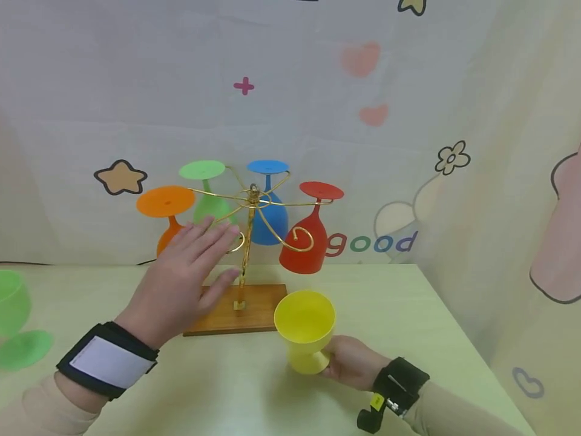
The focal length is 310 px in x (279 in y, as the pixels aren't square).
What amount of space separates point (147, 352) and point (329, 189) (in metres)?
0.354

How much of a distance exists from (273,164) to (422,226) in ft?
1.537

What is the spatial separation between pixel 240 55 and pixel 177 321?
1.541 ft

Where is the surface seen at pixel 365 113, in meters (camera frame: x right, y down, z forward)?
(0.151, -0.235, 0.620)

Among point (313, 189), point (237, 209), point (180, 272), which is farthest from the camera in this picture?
point (313, 189)

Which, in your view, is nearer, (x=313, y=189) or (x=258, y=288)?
(x=313, y=189)

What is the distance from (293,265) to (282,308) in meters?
0.131

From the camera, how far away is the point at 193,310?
13.41 inches

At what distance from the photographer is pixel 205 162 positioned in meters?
0.527

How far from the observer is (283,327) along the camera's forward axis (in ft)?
1.510

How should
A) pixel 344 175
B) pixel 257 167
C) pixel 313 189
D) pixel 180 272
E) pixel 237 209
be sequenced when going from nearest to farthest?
pixel 180 272 → pixel 237 209 → pixel 313 189 → pixel 257 167 → pixel 344 175

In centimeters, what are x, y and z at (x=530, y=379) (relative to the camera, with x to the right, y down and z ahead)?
(43.1, 32.0, 53.2)

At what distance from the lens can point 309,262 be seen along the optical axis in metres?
0.569

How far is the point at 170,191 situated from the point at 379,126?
43.9 cm

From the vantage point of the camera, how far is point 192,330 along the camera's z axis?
608 mm

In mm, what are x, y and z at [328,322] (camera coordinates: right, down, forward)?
(56, 169, 451)

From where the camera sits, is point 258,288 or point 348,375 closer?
point 348,375

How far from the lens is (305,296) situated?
44.6 cm

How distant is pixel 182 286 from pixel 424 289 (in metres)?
0.657

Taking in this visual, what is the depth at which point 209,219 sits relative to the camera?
398mm

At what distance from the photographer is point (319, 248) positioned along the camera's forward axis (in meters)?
0.562

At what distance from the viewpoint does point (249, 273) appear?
744 mm

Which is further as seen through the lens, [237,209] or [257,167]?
[257,167]
